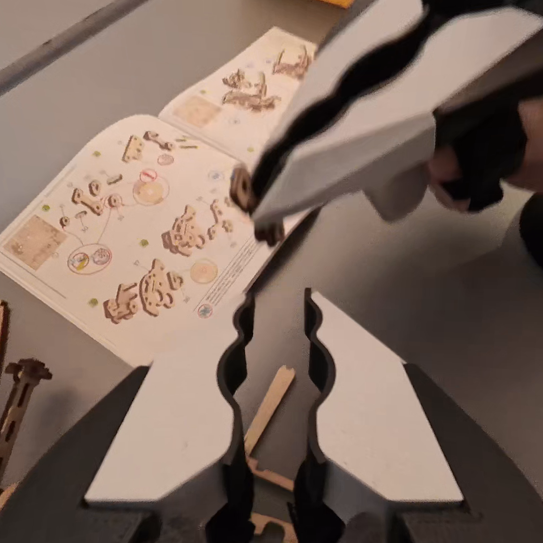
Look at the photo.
the instruction booklet near (131, 222) depth - 8.7 inches
sensor-to-surface at (436, 64) distance - 4.8 inches
the thin wooden stick near (270, 404) z distance from camera - 6.7 inches
camera range to the surface at (449, 55) - 4.8 inches
